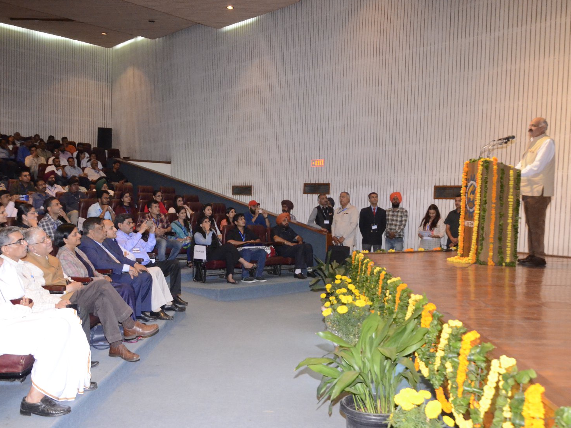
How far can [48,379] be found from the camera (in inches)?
111

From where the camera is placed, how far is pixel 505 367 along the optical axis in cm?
180

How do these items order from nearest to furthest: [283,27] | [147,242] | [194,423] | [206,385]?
[194,423], [206,385], [147,242], [283,27]

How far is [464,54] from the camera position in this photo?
8.40 m

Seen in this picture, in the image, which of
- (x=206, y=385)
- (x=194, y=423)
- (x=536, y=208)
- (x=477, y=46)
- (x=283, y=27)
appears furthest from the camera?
(x=283, y=27)

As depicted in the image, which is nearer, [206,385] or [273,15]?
[206,385]

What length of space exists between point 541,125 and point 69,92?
13296mm

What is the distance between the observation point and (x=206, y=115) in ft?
42.4

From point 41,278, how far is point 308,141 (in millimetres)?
7596

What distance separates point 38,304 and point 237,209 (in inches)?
295

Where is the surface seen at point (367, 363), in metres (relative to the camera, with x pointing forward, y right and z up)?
(2.57, 0.40, -0.73)

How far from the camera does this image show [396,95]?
366 inches

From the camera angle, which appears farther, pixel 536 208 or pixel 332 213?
pixel 332 213

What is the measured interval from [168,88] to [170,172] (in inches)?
86.3

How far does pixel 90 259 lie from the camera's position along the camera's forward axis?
15.4 feet

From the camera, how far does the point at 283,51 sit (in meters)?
11.2

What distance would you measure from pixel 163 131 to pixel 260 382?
36.9 ft

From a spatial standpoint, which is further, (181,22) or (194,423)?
(181,22)

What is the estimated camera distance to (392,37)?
9356 mm

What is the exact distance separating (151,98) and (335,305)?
1146cm

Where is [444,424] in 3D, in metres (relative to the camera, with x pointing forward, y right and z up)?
(2.28, 0.69, -0.92)

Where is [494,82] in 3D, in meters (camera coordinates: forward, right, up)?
(8.02, 3.17, 1.99)

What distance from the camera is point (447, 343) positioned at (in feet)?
7.78
